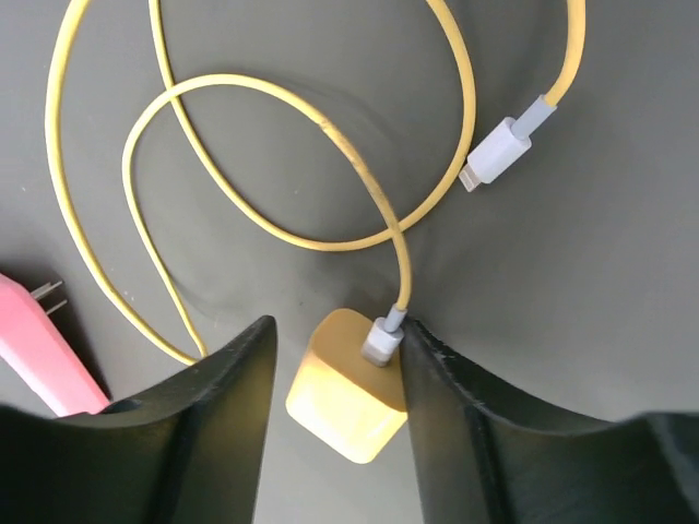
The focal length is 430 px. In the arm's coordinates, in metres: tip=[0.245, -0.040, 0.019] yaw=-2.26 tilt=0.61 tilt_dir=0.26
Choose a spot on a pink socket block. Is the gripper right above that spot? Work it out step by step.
Pink socket block: pixel (33, 346)
Where the gripper would land: (339, 323)
Gap right in the picture ≈ -0.204 m
Gap up in the picture ≈ -0.085 m
Picture right, in the arm's axes = (cos(yaw), sin(yaw)) = (cos(-2.26), sin(-2.26)) = (-0.636, -0.772)
Picture up, in the arm's axes = (-sin(yaw), cos(yaw)) = (0.772, -0.636)
Move = gap right · picture right + gap up · picture up = -0.204 · (-0.636, -0.772) + (-0.085) · (0.772, -0.636) = (0.064, 0.212) m
Target = tip + move = (0.245, -0.040) + (0.064, 0.212) = (0.309, 0.172) m
Length of the move = √(0.064² + 0.212²) = 0.221 m
Lined up (within 0.02 m)? 0.221 ≥ 0.02, so no
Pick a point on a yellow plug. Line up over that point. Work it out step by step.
Yellow plug: pixel (345, 399)
Where the gripper would land: (339, 323)
Gap right in the picture ≈ 0.010 m
Gap up in the picture ≈ -0.019 m
Picture right, in the arm's axes = (cos(yaw), sin(yaw)) = (cos(-2.26), sin(-2.26)) = (-0.636, -0.772)
Picture up, in the arm's axes = (-sin(yaw), cos(yaw)) = (0.772, -0.636)
Move = gap right · picture right + gap up · picture up = 0.010 · (-0.636, -0.772) + (-0.019) · (0.772, -0.636) = (-0.021, 0.004) m
Target = tip + move = (0.245, -0.040) + (-0.021, 0.004) = (0.224, -0.036) m
Length of the move = √((-0.021)² + 0.004²) = 0.021 m
Lined up to begin with (within 0.02 m)? 0.021 ≥ 0.02, so no
